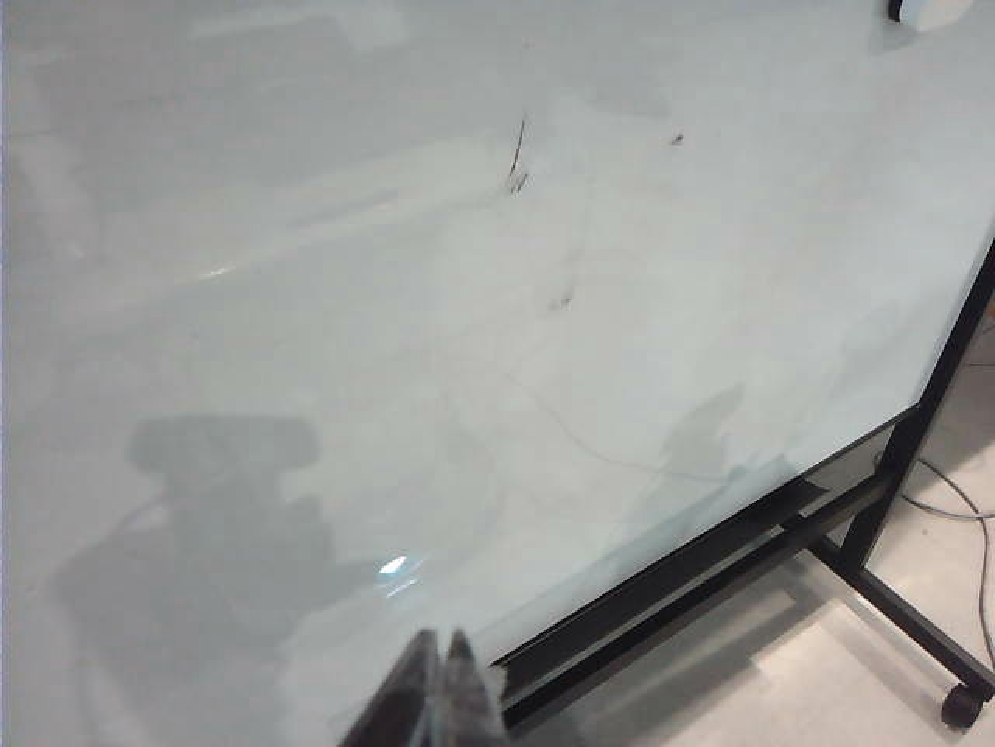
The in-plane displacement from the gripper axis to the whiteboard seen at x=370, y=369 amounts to 6.8 centimeters to the left and 10.0 centimeters down.
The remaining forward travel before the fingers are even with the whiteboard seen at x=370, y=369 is 26.5 centimeters.
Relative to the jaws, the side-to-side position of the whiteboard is 6.8 centimeters to the left.
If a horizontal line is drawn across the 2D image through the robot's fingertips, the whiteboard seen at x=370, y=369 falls above it.
